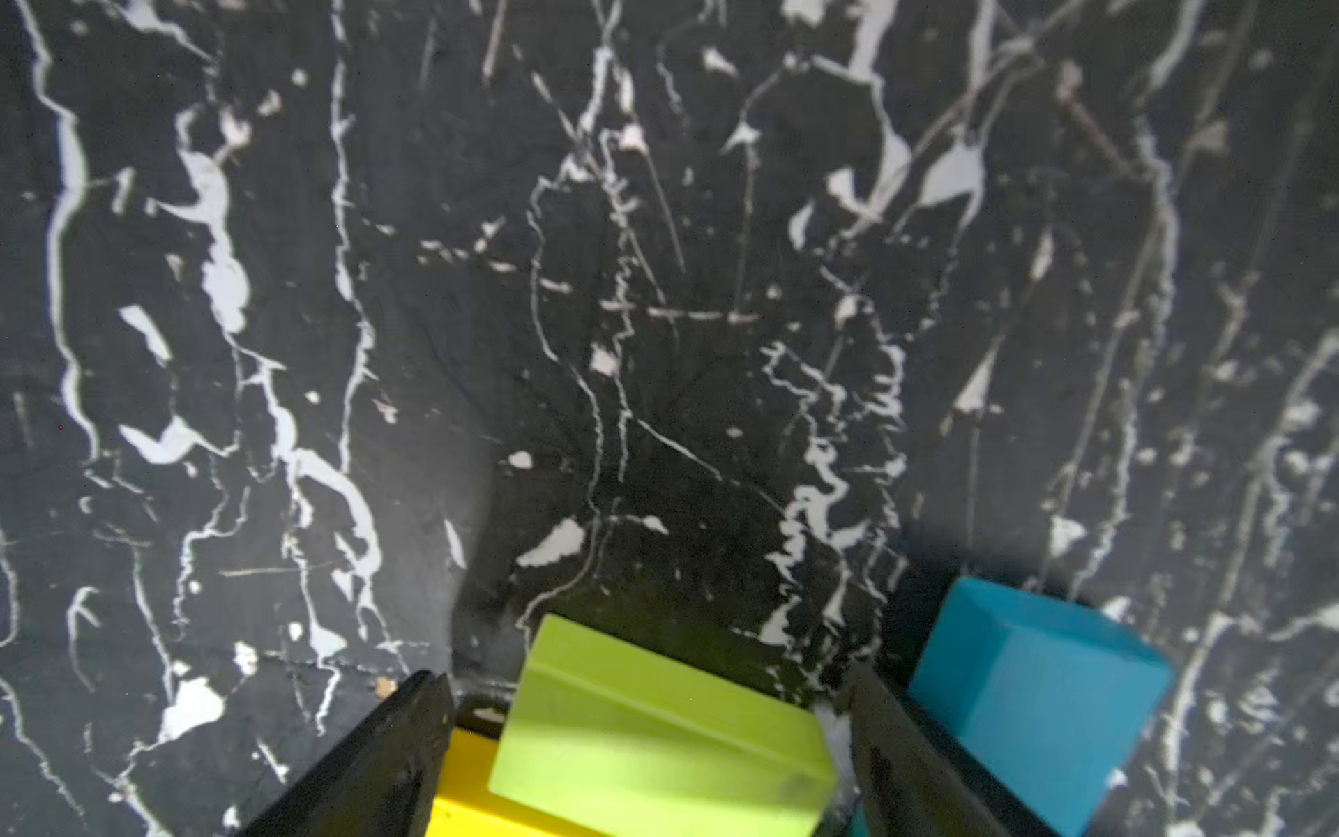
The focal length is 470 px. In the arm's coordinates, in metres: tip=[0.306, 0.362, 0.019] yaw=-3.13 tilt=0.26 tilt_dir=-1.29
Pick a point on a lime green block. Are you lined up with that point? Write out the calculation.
Lime green block: pixel (660, 739)
Spot straight below the gripper: (655, 691)
Error right in the image ≈ 0.001 m
Error up in the image ≈ -0.001 m
Image right, in the arm's axes = (cos(yaw), sin(yaw)) = (cos(-3.13), sin(-3.13)) = (-1.000, -0.012)
Image up, in the arm's axes = (-sin(yaw), cos(yaw)) = (0.012, -1.000)
Move = error right · image right + error up · image up = 0.001 · (-1.000, -0.012) + (-0.001) · (0.012, -1.000) = (-0.001, 0.001) m
Target = tip + move = (0.306, 0.362) + (-0.001, 0.001) = (0.305, 0.363) m
Distance to move = √((-0.001)² + 0.001²) = 0.001 m
Lined up (within 0.02 m)? 0.001 < 0.02, so yes
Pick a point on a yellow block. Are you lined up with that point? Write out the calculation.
Yellow block: pixel (463, 797)
Spot straight below the gripper: (655, 691)
Error right in the image ≈ -0.038 m
Error up in the image ≈ -0.018 m
Image right, in the arm's axes = (cos(yaw), sin(yaw)) = (cos(-3.13), sin(-3.13)) = (-1.000, -0.012)
Image up, in the arm's axes = (-sin(yaw), cos(yaw)) = (0.012, -1.000)
Move = error right · image right + error up · image up = -0.038 · (-1.000, -0.012) + (-0.018) · (0.012, -1.000) = (0.038, 0.018) m
Target = tip + move = (0.306, 0.362) + (0.038, 0.018) = (0.344, 0.380) m
Distance to move = √(0.038² + 0.018²) = 0.042 m
Lined up (within 0.02 m)? 0.042 ≥ 0.02, so no
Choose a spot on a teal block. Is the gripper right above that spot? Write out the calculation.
Teal block: pixel (1037, 696)
Spot straight below the gripper: (655, 691)
Error right in the image ≈ 0.061 m
Error up in the image ≈ 0.014 m
Image right, in the arm's axes = (cos(yaw), sin(yaw)) = (cos(-3.13), sin(-3.13)) = (-1.000, -0.012)
Image up, in the arm's axes = (-sin(yaw), cos(yaw)) = (0.012, -1.000)
Move = error right · image right + error up · image up = 0.061 · (-1.000, -0.012) + 0.014 · (0.012, -1.000) = (-0.061, -0.015) m
Target = tip + move = (0.306, 0.362) + (-0.061, -0.015) = (0.245, 0.347) m
Distance to move = √((-0.061)² + (-0.015)²) = 0.063 m
Lined up (within 0.02 m)? 0.063 ≥ 0.02, so no
